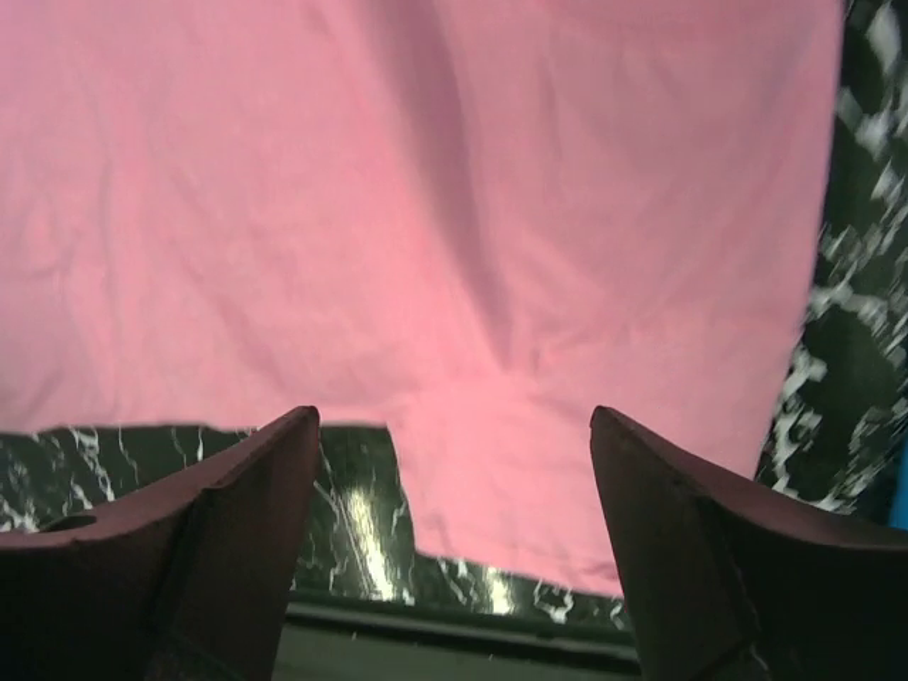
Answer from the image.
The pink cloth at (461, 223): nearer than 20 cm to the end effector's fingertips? yes
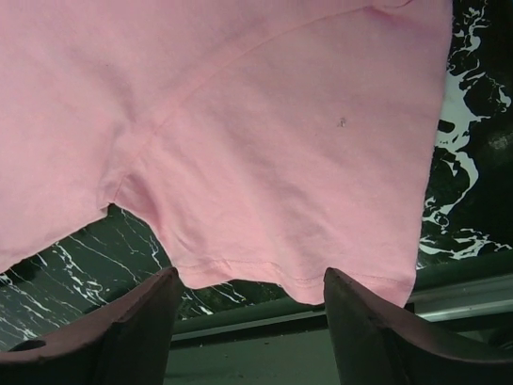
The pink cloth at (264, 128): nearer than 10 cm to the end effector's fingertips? yes
